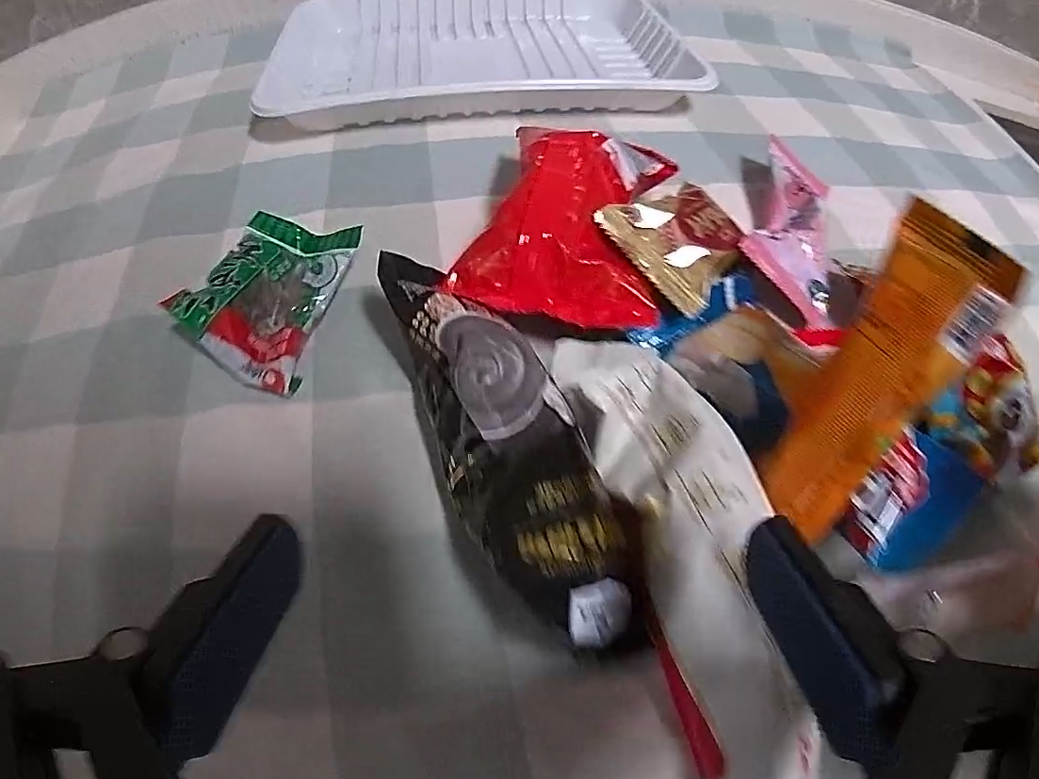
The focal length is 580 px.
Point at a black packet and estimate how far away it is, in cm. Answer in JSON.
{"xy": [531, 499], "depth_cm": 15.6}
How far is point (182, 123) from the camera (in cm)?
33.0
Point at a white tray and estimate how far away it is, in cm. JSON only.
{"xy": [432, 49], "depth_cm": 39.5}
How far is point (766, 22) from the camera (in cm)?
49.0
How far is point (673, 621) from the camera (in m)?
0.148
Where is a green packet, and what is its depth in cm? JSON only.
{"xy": [259, 304], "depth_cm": 21.3}
